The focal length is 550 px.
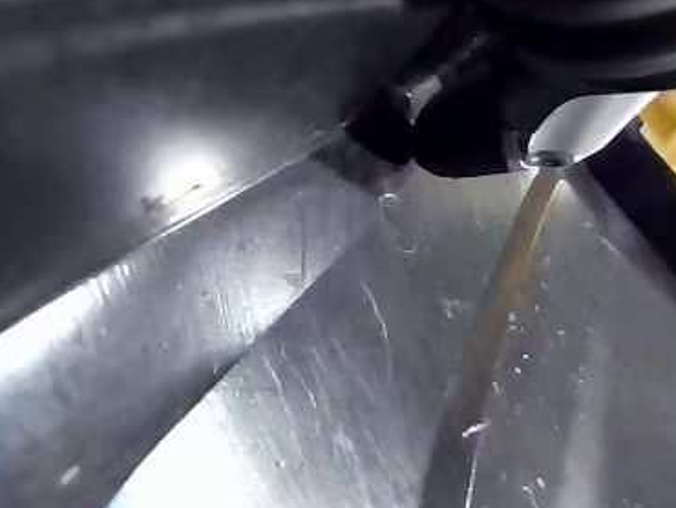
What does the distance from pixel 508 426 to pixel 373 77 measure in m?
0.075

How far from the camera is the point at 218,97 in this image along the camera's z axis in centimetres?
6.0

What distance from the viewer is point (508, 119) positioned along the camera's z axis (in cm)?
8.6

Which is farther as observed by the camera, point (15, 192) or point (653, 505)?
point (653, 505)

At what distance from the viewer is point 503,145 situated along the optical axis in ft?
0.291

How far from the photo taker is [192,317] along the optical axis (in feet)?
0.252

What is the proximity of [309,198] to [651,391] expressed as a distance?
106 mm

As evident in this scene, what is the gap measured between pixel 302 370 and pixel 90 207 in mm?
44

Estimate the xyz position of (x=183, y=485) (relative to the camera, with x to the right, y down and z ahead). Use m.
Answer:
(-0.020, 0.029, 0.070)

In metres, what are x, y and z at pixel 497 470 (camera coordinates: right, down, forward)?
(0.028, 0.039, 0.108)

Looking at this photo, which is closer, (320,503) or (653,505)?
(320,503)

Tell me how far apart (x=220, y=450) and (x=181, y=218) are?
0.103ft

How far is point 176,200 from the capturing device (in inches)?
2.58

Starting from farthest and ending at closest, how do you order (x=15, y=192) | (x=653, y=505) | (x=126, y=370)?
1. (x=653, y=505)
2. (x=126, y=370)
3. (x=15, y=192)

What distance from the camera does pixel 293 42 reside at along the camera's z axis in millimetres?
59

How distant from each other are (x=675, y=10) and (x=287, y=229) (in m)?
0.059

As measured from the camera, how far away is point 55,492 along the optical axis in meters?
0.060

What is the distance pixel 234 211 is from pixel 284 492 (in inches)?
1.61

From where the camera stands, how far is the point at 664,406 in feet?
0.494

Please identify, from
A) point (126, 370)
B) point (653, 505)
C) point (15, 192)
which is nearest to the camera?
point (15, 192)

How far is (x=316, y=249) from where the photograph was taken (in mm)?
96

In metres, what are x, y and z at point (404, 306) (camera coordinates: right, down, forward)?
(0.012, 0.010, 0.106)

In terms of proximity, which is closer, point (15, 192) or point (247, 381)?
point (15, 192)
